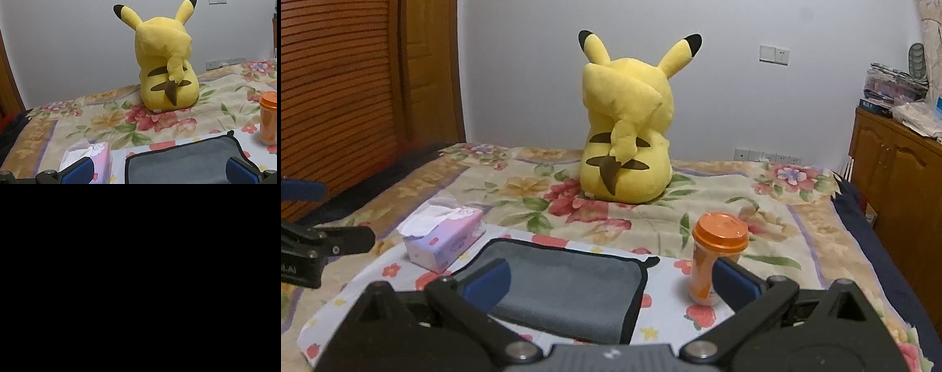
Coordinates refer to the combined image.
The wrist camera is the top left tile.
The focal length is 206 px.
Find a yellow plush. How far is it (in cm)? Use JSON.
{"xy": [168, 59], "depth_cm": 71.3}
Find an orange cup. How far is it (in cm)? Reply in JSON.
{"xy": [273, 118], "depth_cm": 47.2}
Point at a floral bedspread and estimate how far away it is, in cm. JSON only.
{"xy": [110, 119], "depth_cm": 82.8}
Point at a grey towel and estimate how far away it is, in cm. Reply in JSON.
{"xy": [179, 177], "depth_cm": 45.0}
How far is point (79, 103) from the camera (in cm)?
99.0
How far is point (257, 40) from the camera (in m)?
1.78
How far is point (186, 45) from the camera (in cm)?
70.7
